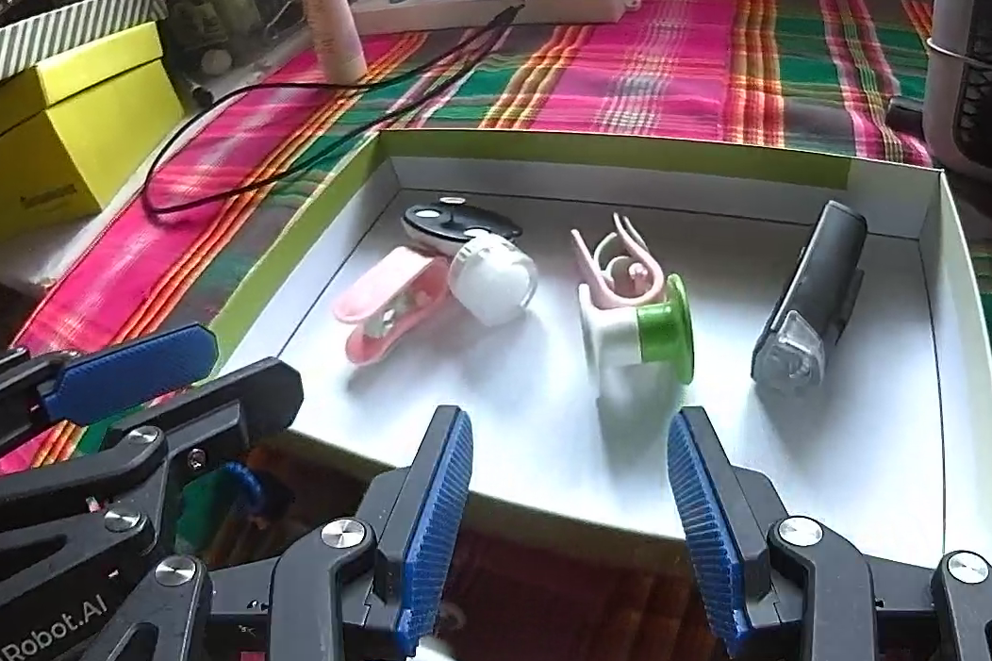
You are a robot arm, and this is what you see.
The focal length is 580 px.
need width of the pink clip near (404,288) 2.5 centimeters wide.
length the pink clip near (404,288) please Approximately 4.5 centimeters.
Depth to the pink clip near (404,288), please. The pink clip near (404,288) sits about 19.3 centimeters away.
